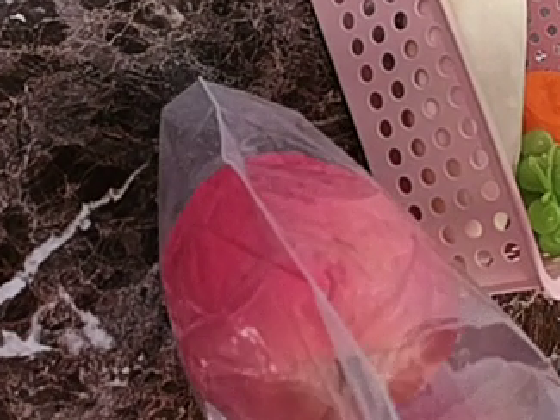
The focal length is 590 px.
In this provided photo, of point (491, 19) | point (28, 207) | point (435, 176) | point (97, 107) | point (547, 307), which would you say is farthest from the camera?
point (547, 307)

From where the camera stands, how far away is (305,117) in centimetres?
28.8

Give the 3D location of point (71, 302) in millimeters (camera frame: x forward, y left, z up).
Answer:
(199, 74, -32)

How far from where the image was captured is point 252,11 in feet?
0.932

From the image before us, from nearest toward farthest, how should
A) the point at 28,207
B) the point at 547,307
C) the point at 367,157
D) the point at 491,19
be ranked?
the point at 28,207 → the point at 491,19 → the point at 367,157 → the point at 547,307

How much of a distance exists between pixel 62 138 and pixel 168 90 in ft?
0.175

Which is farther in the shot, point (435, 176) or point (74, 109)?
point (435, 176)

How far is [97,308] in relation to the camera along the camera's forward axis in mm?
205

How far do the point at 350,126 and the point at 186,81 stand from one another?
0.098m

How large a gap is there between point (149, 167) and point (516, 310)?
0.261 metres

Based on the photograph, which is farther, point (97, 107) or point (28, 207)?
point (97, 107)

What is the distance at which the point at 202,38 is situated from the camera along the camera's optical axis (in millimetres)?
261

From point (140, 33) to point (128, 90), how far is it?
2.8cm

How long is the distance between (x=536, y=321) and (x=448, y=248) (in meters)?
0.154

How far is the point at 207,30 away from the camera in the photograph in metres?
0.264

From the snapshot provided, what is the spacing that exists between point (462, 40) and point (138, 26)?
14.0 centimetres

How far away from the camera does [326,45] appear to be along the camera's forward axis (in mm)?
306

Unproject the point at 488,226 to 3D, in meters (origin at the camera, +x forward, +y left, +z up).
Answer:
(0.255, -0.093, -0.008)

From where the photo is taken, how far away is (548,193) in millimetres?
270

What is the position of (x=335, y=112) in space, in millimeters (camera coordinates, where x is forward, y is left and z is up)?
(303, -28, 50)

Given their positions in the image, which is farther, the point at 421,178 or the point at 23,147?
the point at 421,178

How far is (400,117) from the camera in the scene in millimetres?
278

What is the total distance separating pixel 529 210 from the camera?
0.909ft
